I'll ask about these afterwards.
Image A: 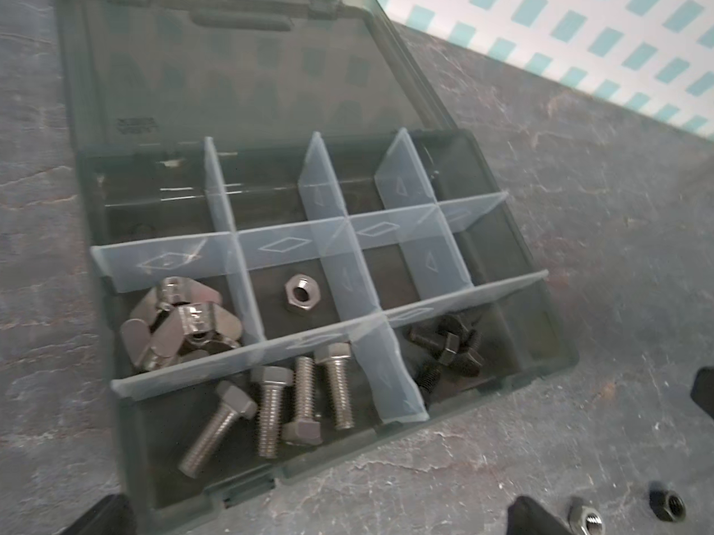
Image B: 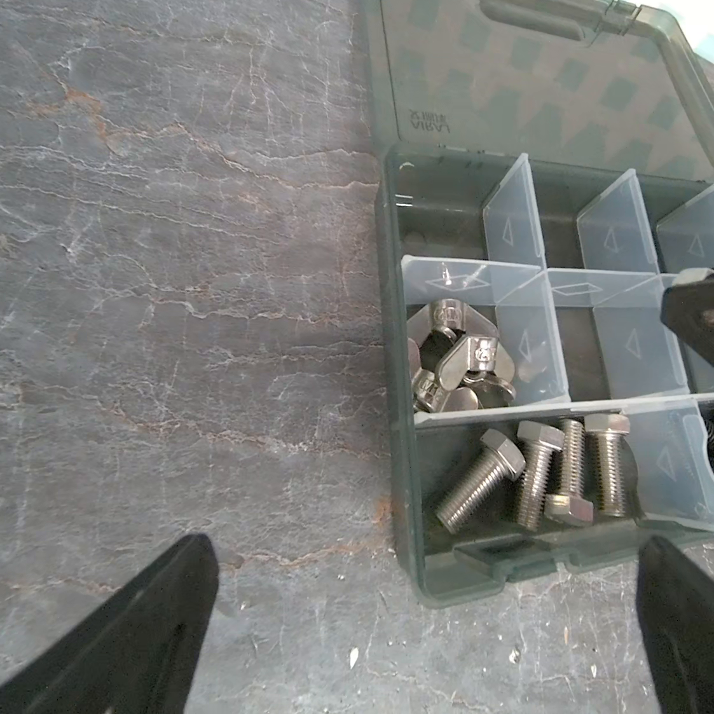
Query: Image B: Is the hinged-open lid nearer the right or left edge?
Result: right
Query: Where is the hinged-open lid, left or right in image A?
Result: left
